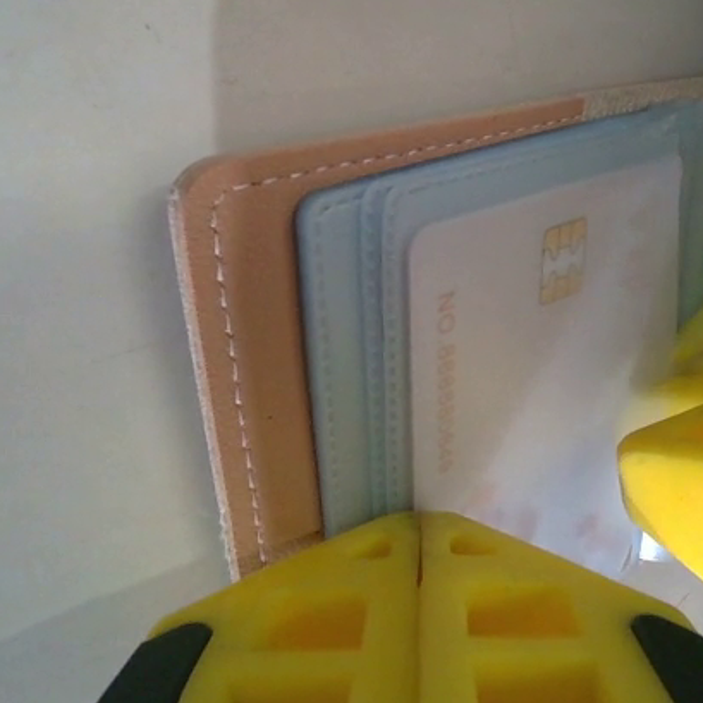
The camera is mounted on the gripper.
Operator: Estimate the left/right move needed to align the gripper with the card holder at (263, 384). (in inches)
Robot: 0.7in to the left
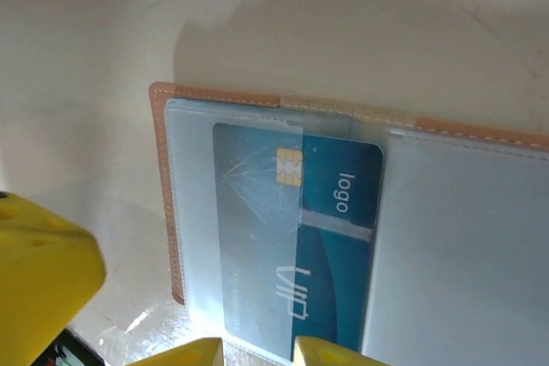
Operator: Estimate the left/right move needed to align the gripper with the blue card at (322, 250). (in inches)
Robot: 0.7in to the right
